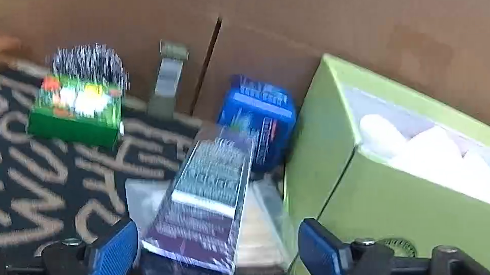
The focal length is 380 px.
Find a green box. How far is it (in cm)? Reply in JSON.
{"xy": [71, 109], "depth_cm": 24.2}
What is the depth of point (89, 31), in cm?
31.5
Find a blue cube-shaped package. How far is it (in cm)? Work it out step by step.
Pixel: (258, 109)
Edge pixels: (219, 113), (289, 136)
Span in the image = sqrt((289 - 219)^2 + (136 - 113)^2) = 74 px
Physical span ≈ 5.5 cm
Depth = focal length * physical span / span in the image = 380 * 5.5 / 74 = 28.2 cm
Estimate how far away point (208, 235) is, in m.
0.14
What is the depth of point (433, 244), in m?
0.17
